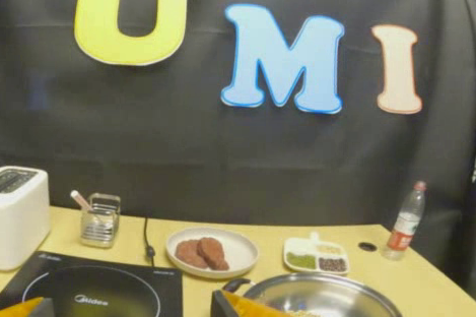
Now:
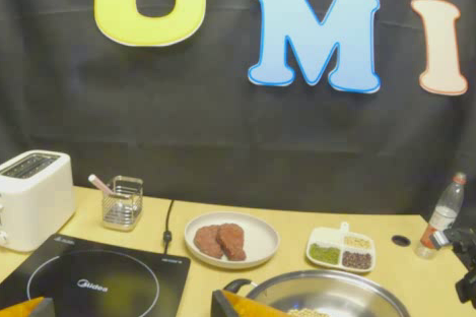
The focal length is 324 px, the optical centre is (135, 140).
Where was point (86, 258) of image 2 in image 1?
[73, 274]
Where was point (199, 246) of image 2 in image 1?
[182, 259]
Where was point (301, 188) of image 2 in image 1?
[269, 203]
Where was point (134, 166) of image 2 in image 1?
[106, 184]
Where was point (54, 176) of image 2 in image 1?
[34, 192]
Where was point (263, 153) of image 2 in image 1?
[232, 171]
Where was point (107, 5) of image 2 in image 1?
[87, 22]
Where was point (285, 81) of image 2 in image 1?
[255, 102]
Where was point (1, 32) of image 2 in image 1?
out of view
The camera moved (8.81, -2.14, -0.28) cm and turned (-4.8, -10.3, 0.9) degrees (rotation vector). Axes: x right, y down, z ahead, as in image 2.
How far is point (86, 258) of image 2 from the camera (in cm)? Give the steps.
Same point in image 1: (73, 274)
Lens distortion: too large to triangulate
Estimated depth ≈ 56.2 cm
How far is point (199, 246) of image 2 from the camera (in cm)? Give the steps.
Same point in image 1: (182, 259)
Lens distortion: too large to triangulate
Estimated depth ≈ 65.7 cm
